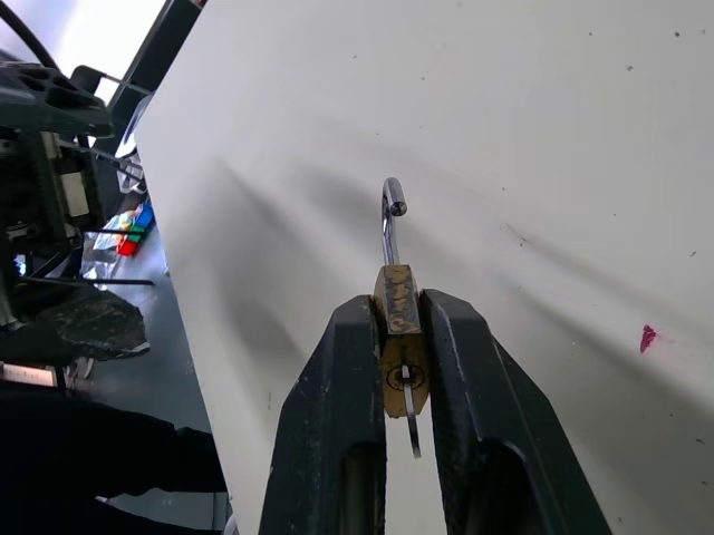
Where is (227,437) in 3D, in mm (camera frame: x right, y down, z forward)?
(-60, 82, 211)

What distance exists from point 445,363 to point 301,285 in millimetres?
146

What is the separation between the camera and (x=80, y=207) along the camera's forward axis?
169 millimetres

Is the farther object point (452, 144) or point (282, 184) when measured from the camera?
point (282, 184)

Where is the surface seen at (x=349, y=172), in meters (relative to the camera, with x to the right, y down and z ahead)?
(0.000, -0.048, 0.221)

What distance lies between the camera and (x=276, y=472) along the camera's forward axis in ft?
0.20

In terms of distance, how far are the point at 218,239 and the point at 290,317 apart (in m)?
0.12

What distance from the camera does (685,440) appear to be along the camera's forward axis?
98 millimetres

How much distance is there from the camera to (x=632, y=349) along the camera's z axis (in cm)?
11.1

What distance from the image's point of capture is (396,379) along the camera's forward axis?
0.09 m

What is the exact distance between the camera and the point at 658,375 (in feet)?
0.35

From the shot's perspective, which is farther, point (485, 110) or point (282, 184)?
point (282, 184)

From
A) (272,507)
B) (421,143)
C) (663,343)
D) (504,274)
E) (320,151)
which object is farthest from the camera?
(320,151)

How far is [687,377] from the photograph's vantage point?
101 millimetres

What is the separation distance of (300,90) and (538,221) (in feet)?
0.70

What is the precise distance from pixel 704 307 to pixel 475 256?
0.07 m

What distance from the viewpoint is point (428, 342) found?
0.279 feet

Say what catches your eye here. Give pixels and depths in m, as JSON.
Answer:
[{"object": "brass padlock", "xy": [396, 319], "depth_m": 0.088}]
